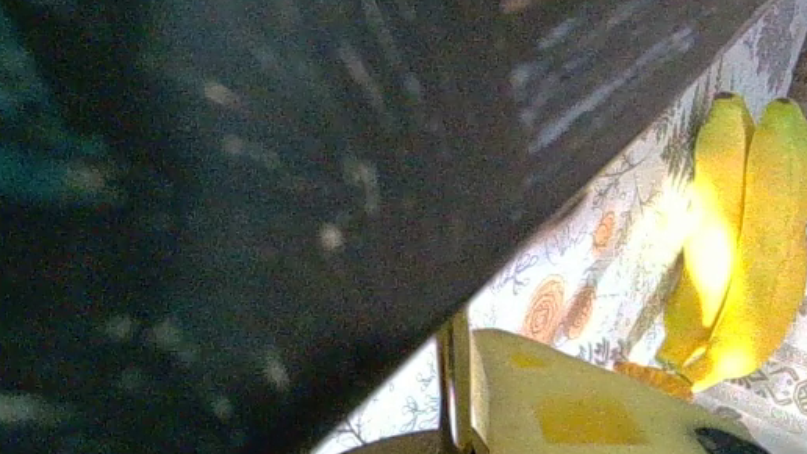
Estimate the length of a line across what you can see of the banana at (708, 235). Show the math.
Physical size ~ 15.2 cm
Edge pixels: (685, 362), (734, 94)
Apparent size = sqrt((734 - 685)**2 + (362 - 94)**2) = 272 px
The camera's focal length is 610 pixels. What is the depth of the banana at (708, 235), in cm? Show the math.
Depth = focal length * physical size / apparent size = 610 * 15.2 / 272 = 34.1 cm
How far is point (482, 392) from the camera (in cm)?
7.2
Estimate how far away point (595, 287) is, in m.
0.286
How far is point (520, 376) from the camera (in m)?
0.074
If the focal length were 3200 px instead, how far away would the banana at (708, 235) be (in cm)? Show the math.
Depth = focal length * physical size / apparent size = 3200 * 15.2 / 272 = 178.8 cm
